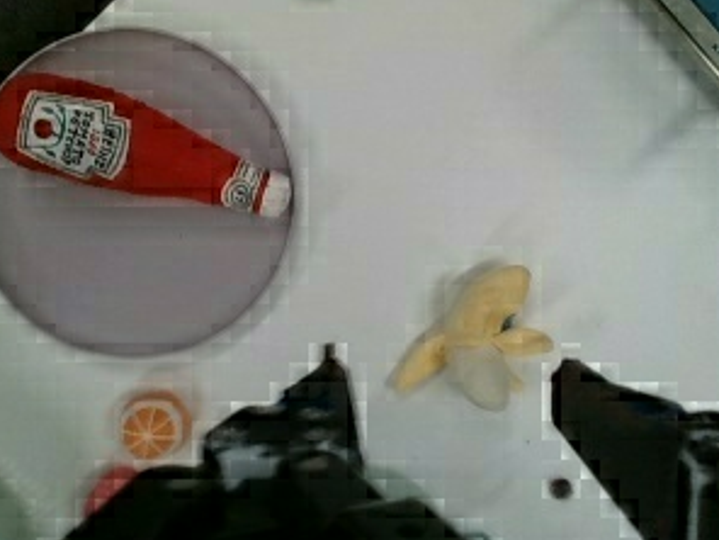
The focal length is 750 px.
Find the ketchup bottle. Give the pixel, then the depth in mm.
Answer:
(129, 156), 529 mm

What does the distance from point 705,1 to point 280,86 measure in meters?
0.324

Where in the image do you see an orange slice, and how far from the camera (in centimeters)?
(154,424), 58.1 centimeters

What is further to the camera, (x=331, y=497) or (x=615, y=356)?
(x=615, y=356)

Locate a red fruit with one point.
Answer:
(105, 485)

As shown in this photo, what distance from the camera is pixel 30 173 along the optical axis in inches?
22.39

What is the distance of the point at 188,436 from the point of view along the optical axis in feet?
1.920

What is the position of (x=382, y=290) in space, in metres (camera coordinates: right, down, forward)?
(0.018, 0.016, 0.597)

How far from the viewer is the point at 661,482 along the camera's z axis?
0.138 meters

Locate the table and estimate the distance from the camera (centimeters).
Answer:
[462,130], 60.0 centimeters

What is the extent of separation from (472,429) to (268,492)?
0.518 meters

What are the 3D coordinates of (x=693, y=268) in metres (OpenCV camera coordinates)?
(0.267, -0.001, 0.621)

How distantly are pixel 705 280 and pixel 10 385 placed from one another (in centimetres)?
55.6

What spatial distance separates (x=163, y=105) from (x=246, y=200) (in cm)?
10.3

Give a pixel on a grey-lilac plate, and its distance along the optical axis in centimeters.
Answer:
[27, 276], 56.9 centimeters

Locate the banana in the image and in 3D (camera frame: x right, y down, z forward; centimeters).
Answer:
(477, 332), at (9.2, 4.9, 59.7)

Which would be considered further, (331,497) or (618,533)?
(618,533)

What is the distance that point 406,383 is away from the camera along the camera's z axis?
0.597 m

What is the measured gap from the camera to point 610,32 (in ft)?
2.001

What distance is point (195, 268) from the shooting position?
1.909 feet

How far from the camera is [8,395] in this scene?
0.569 metres

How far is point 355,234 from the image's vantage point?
594 mm
